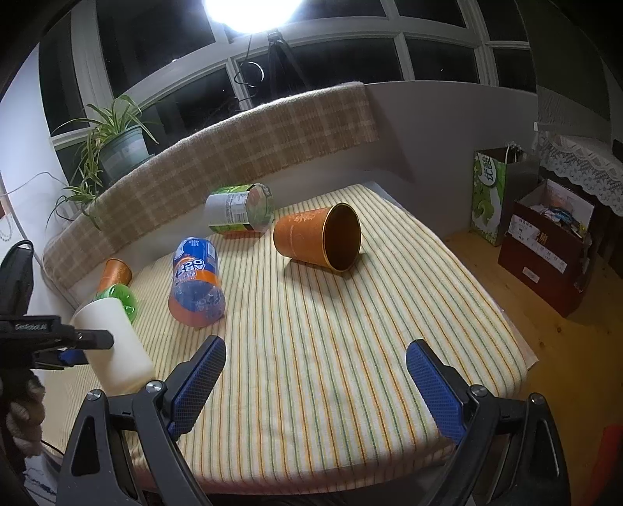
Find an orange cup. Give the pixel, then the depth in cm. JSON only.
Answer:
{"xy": [317, 243], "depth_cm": 23.2}

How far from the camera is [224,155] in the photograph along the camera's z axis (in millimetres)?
377

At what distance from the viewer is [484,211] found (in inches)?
20.75

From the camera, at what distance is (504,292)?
432 mm

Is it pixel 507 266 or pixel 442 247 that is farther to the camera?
pixel 507 266

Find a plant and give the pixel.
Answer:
(116,143)

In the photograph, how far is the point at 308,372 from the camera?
7.31 inches

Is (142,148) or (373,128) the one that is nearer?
(373,128)

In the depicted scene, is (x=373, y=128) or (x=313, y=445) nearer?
(x=313, y=445)

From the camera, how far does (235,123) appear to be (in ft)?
1.141

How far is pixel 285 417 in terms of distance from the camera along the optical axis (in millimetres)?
160

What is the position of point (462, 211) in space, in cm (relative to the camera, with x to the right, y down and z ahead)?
(43.4, -17.2, 58.3)

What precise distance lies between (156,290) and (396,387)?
386 mm

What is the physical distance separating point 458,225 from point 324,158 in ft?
1.497

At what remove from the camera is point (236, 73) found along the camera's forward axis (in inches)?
30.96

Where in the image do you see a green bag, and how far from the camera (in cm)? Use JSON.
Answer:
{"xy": [488, 194], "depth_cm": 48.5}

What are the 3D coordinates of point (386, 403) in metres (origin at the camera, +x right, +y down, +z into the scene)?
(0.053, 0.097, 0.149)

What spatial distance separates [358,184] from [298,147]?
13.4 centimetres

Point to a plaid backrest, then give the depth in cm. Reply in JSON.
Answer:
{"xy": [241, 143], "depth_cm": 37.3}

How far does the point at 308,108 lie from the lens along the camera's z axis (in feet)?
1.177

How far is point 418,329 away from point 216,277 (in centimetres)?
22.2
